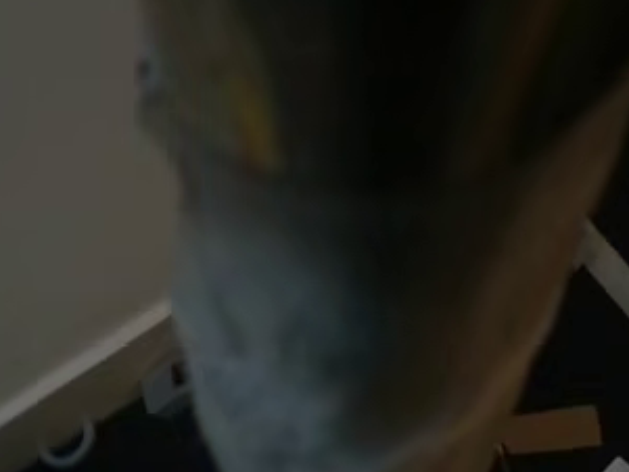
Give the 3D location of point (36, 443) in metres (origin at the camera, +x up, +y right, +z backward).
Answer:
(-0.194, -0.260, -0.785)

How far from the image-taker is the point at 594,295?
774mm

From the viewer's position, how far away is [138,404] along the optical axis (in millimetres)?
798

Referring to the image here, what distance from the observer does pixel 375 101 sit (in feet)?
0.144

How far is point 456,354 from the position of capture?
51 millimetres

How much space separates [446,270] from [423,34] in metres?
0.013

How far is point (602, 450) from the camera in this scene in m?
0.703

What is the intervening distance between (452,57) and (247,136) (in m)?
0.011

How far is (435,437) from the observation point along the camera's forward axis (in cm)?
5.2

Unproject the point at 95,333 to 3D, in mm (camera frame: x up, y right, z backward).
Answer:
(-84, -190, -735)

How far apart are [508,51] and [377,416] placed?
0.022m

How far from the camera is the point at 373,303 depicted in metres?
0.048

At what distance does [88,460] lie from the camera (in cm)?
78.7

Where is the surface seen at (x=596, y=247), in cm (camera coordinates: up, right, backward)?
(-1.1, 25.9, -79.2)

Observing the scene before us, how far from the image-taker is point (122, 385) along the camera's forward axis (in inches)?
30.84
